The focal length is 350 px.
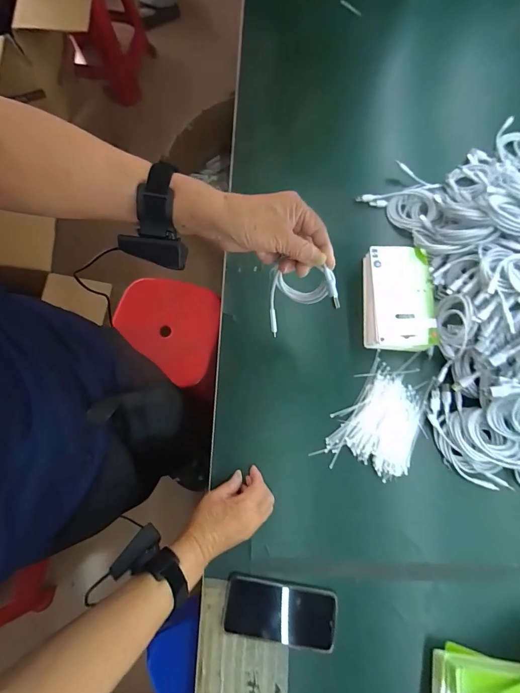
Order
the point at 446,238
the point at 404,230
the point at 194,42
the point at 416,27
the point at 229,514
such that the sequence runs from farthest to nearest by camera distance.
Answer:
the point at 194,42 > the point at 416,27 > the point at 404,230 > the point at 446,238 > the point at 229,514

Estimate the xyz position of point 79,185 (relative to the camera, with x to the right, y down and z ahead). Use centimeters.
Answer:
(-17.3, -15.4, 33.2)

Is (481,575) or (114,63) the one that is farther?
(114,63)

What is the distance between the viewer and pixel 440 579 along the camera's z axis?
0.517 metres

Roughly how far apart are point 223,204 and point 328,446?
1.356 ft

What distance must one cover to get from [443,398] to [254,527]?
369 millimetres

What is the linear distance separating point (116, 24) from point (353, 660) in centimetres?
246.5

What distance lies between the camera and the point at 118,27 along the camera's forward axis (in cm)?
165.6

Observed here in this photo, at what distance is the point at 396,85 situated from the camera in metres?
0.897

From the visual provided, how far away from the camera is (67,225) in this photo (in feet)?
3.617

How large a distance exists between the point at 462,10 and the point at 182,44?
168.7 centimetres

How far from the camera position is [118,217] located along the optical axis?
364 millimetres

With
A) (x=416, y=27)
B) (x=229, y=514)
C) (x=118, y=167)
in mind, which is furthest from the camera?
(x=416, y=27)

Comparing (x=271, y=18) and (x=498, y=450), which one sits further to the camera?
(x=271, y=18)

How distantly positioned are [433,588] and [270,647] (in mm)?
256

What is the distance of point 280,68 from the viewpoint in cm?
94.8

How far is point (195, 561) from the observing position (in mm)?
461

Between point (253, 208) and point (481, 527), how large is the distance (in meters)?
0.575

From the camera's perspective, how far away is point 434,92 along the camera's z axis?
876 mm

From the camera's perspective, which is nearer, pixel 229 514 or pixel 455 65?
pixel 229 514

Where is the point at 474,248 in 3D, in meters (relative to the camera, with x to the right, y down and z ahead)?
(0.345, -0.158, 0.556)

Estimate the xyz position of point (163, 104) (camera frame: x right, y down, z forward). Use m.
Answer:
(-0.606, -1.512, 2.170)

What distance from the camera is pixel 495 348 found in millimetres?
519
